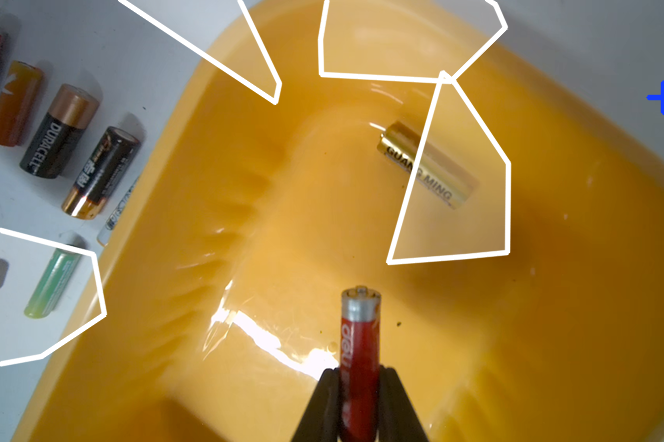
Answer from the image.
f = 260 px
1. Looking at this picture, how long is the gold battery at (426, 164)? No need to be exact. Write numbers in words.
Five centimetres.
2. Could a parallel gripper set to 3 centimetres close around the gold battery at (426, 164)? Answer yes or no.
Yes.
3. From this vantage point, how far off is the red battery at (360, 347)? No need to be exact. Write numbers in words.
Eight centimetres.
